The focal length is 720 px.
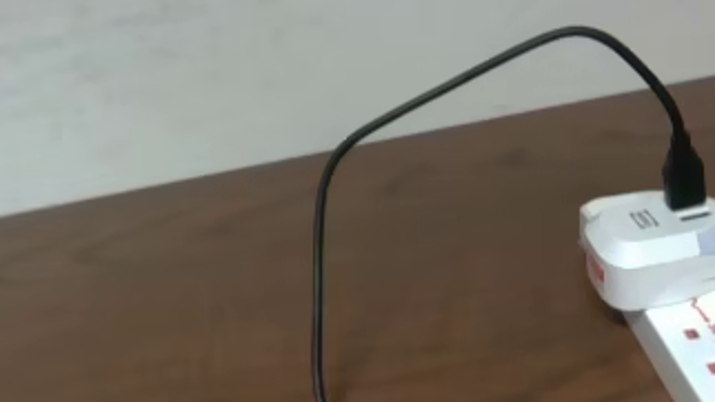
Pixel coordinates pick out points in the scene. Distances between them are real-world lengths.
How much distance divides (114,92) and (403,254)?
301 millimetres

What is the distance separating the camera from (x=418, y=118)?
620 millimetres

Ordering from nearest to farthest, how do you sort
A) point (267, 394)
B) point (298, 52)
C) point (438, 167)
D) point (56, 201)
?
point (267, 394)
point (438, 167)
point (298, 52)
point (56, 201)

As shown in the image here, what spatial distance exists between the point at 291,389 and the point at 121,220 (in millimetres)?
293

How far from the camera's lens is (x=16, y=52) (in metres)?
0.584

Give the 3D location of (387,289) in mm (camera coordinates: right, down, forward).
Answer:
(17, 52, 422)

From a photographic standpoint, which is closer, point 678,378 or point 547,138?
point 678,378

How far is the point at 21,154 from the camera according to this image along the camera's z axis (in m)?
0.624

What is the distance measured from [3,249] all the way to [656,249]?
505 millimetres

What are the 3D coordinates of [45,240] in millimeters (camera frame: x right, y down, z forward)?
(-259, 33, 590)

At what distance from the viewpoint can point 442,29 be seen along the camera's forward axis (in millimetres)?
586

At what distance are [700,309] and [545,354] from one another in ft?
0.236

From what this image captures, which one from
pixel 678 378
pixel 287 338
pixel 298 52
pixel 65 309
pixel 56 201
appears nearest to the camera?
pixel 678 378

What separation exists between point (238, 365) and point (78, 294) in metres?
0.170

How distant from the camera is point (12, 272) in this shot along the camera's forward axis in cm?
55.2

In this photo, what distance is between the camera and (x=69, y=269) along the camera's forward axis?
1.751 feet

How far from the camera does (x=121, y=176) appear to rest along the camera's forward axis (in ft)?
2.089

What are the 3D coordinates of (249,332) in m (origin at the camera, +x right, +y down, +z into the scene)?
(-0.063, 0.076, 0.414)

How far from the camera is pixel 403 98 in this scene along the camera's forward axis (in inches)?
24.08

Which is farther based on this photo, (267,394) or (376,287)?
(376,287)

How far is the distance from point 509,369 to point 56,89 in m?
0.447

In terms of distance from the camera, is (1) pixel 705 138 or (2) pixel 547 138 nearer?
(1) pixel 705 138

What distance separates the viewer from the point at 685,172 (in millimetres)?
328
